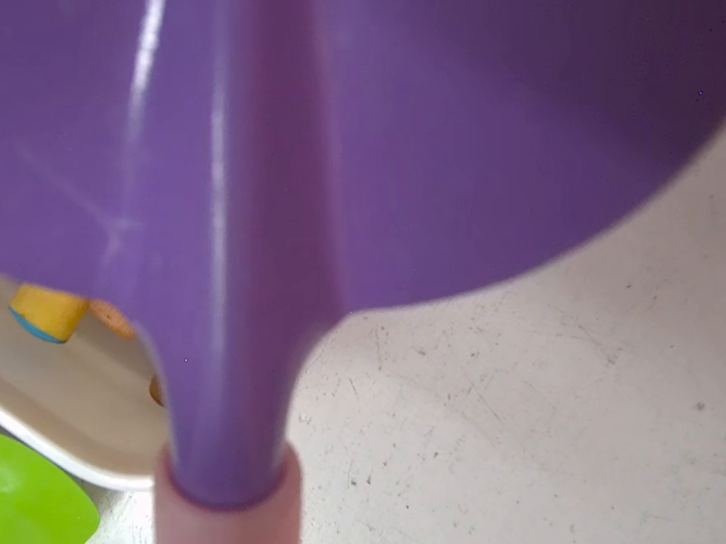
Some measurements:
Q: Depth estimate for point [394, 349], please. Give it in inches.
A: 9.3
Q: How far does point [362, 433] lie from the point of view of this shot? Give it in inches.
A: 9.3
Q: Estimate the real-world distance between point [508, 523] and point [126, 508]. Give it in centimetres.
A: 16.3
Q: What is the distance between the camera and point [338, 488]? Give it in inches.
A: 9.3
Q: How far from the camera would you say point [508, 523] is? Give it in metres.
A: 0.242
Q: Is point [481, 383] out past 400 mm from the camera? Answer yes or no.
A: No.
